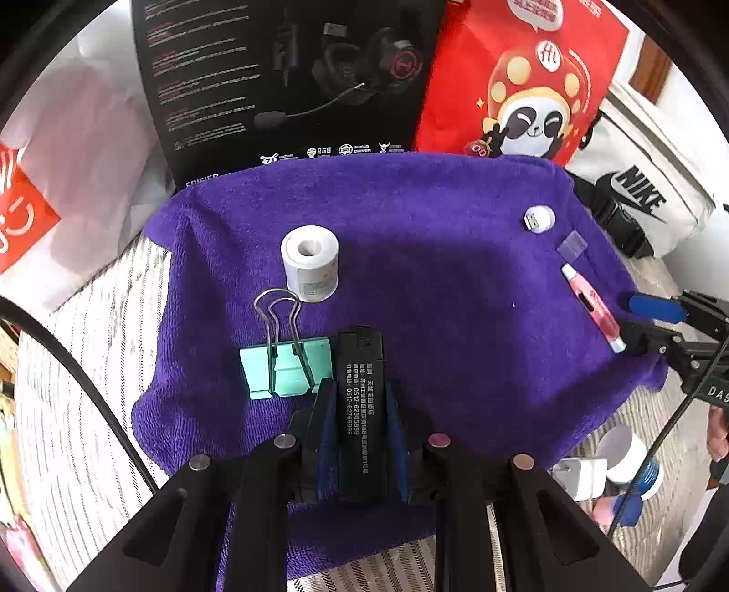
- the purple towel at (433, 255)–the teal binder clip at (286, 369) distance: 11.7cm.
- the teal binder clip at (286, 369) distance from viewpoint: 12.1cm.
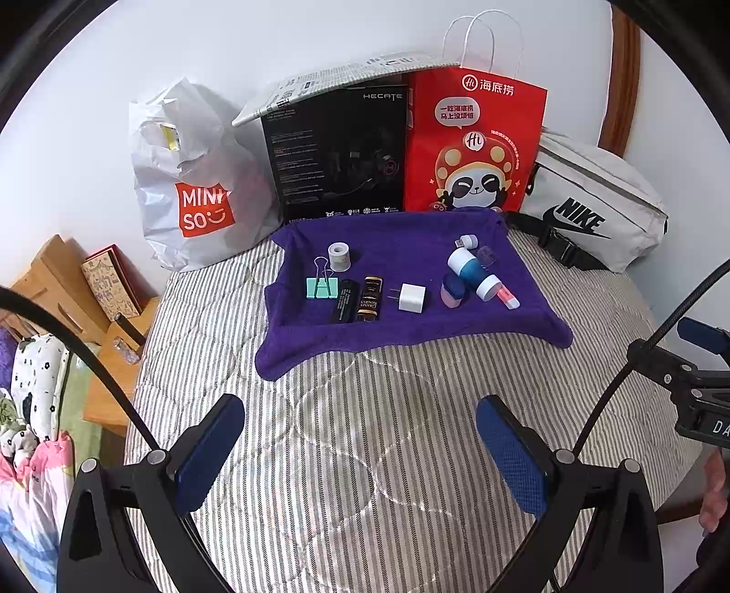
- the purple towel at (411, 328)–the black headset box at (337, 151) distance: 28.3cm.
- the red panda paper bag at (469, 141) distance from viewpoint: 34.8cm.
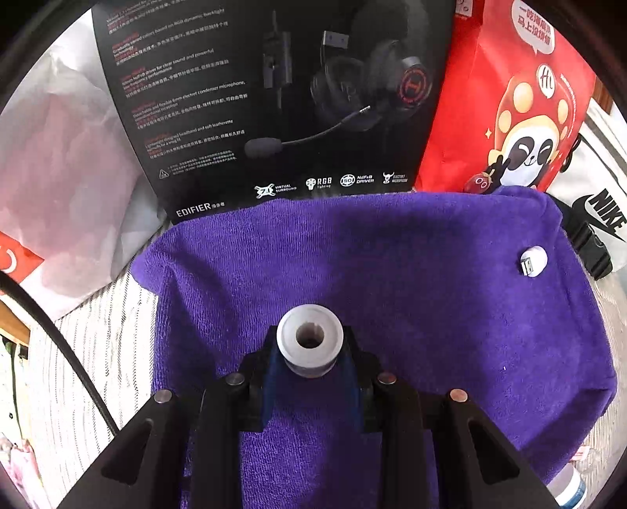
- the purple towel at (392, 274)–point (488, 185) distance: 13.8cm.
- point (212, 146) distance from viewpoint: 12.6cm.
